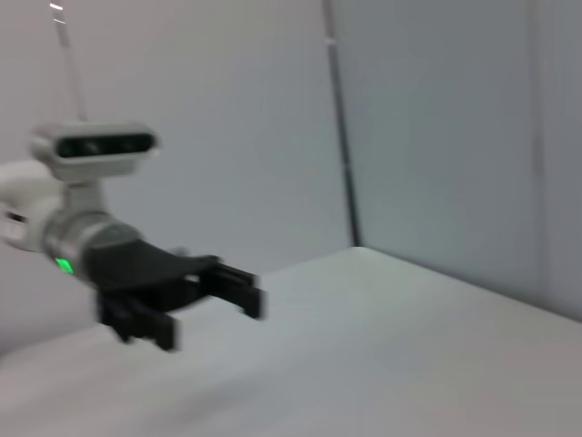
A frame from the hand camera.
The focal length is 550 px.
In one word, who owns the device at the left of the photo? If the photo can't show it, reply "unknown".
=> Unknown
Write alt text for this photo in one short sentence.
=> A blurry robot arm with a black gripper and a mounted camera reaches over an empty white surface.
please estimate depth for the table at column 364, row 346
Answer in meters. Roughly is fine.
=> ~0.64 m
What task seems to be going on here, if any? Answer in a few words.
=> No clear task; gripper holds nothing
